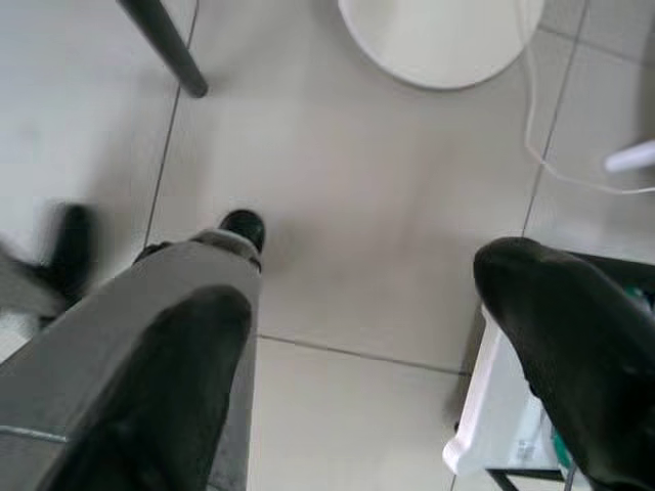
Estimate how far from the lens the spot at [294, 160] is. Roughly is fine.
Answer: 23 in.
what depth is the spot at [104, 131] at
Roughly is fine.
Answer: 22 in.
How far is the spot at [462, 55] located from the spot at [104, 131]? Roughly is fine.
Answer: 19 in.
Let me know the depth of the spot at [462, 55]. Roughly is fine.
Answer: 22 in.
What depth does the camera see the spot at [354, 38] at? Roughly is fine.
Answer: 22 in.
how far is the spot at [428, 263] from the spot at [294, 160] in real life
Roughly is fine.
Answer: 10 in.
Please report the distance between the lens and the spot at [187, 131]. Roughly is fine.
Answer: 22 in.
